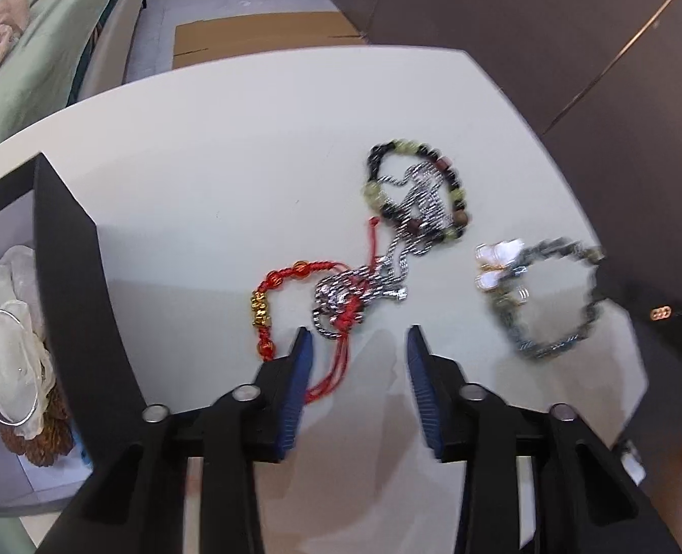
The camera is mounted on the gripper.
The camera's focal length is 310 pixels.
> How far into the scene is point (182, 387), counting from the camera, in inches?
about 4.4 in
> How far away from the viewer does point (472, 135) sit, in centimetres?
about 19.4 cm
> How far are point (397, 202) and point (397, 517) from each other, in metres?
about 0.161 m
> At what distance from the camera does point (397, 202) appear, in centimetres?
about 16.2 cm
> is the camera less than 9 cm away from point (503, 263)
nope
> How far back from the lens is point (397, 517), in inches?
about 4.4 in
